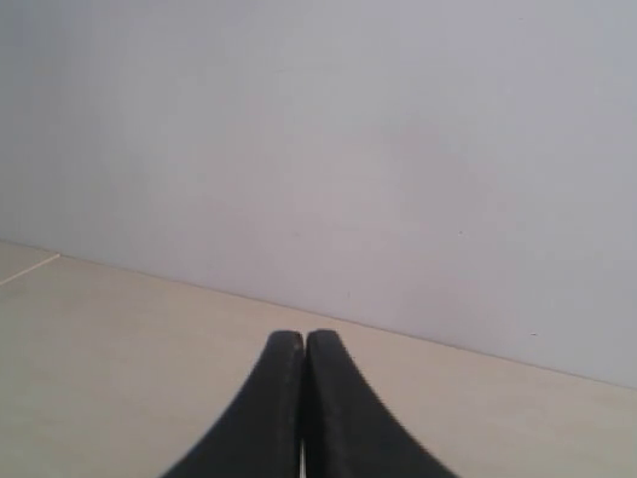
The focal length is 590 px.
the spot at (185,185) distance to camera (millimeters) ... 805
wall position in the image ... (340,121)
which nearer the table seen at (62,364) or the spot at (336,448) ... spot at (336,448)
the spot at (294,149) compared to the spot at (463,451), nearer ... spot at (463,451)
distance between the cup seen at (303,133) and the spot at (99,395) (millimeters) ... no cup in view
